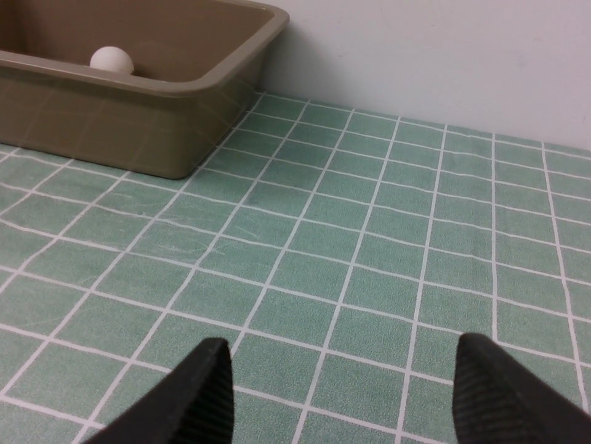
Estimate the distance between the camera and pixel (389, 97).
579mm

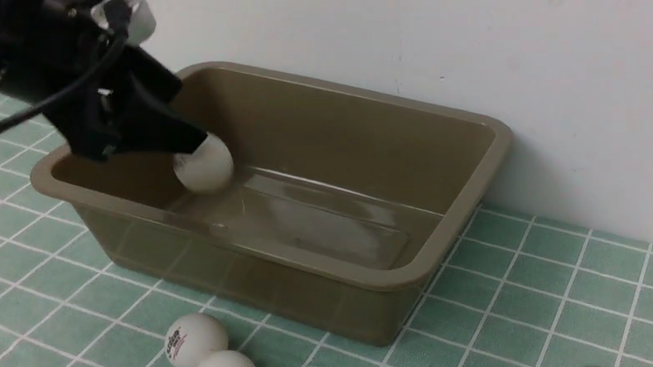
Estimate the distance between the camera and pixel (350, 89).
644mm

